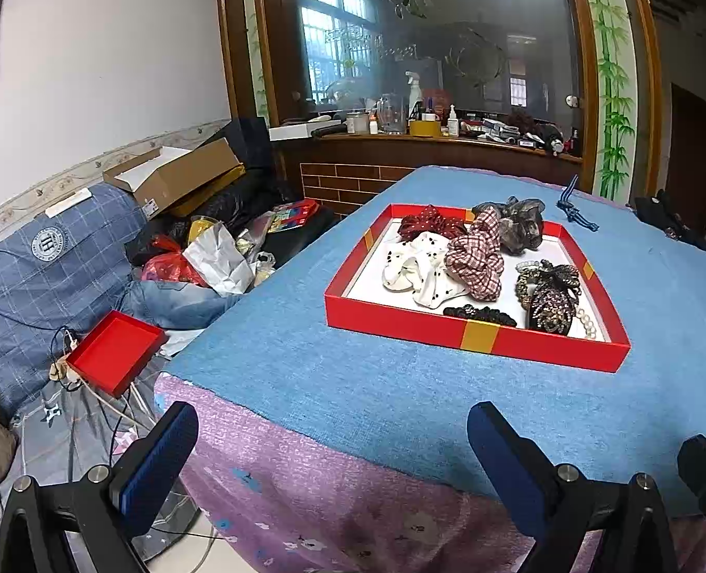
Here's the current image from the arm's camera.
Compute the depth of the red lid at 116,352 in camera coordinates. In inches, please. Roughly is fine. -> 27 in
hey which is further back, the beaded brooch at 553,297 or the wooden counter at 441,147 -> The wooden counter
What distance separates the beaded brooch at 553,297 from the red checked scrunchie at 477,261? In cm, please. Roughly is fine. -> 7 cm
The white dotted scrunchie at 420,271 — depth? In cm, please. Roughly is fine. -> 27 cm
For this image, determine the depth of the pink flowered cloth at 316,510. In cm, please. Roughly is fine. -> 15 cm
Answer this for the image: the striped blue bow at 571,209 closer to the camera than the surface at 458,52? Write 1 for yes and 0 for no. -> 1
